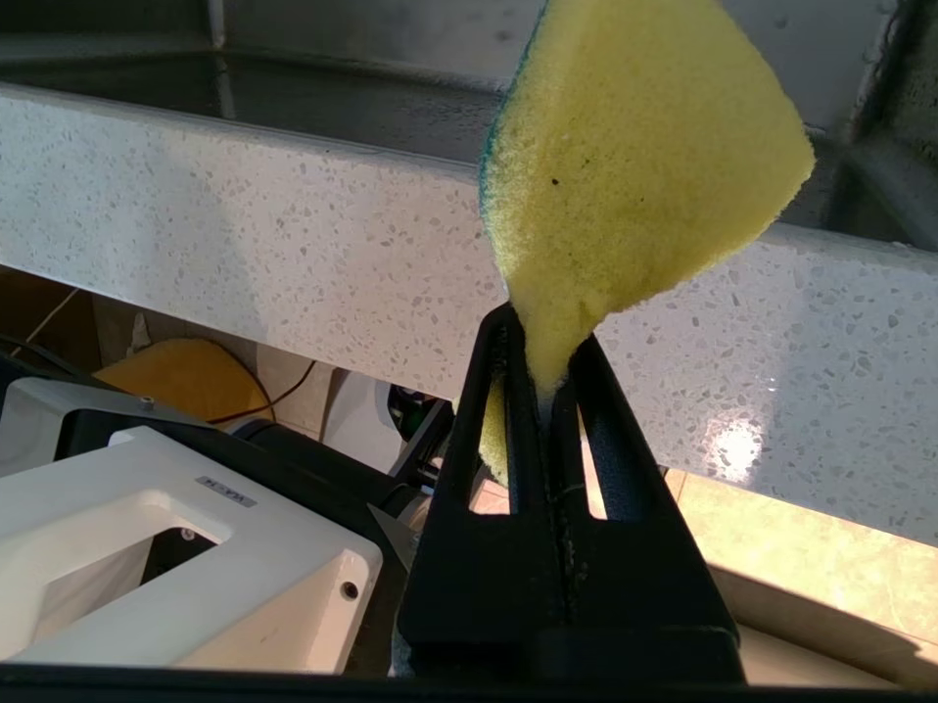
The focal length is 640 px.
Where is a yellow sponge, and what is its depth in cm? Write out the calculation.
Pixel: (648, 163)
Edge pixels: (493, 239), (750, 44)
Size in pixels = √((750 - 493)² + (239 - 44)²) = 323 px
Actual size ≈ 5.3 cm
Distance from the camera = focal length × actual size / size in pixels = 640 × 5.3 / 323 = 10.5 cm
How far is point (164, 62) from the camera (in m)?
0.461
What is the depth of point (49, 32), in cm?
41.9
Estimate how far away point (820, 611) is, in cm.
123.2
